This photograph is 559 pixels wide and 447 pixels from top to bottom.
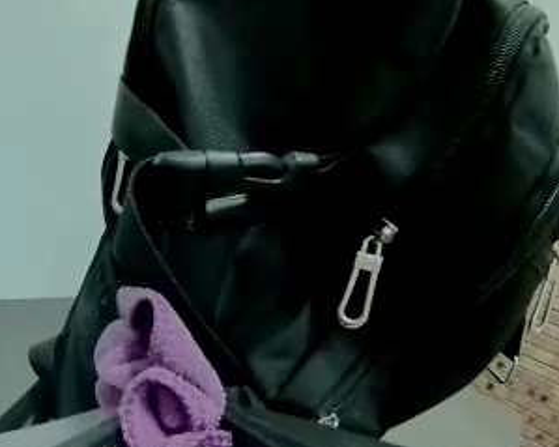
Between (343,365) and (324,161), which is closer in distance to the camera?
(324,161)

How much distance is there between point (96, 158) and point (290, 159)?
24.23 inches

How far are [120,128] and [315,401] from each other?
152 millimetres

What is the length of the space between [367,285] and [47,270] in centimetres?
65.1

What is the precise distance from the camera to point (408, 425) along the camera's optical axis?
37.5cm

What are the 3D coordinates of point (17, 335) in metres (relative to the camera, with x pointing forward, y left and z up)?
(0.307, 0.421, -0.179)

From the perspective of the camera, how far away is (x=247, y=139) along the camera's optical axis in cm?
10.8

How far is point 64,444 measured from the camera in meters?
0.044

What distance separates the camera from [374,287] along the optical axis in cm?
12.6

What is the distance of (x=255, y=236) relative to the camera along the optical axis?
126 millimetres

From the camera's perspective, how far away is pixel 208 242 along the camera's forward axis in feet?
0.368

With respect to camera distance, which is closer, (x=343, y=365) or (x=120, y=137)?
(x=120, y=137)

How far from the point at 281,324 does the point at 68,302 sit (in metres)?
0.592

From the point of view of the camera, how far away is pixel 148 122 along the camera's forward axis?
9.7cm

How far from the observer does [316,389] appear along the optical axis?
124mm

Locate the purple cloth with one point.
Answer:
(148, 403)

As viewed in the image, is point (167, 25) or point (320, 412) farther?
point (320, 412)

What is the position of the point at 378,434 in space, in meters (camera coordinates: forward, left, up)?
(0.132, -0.061, -0.108)
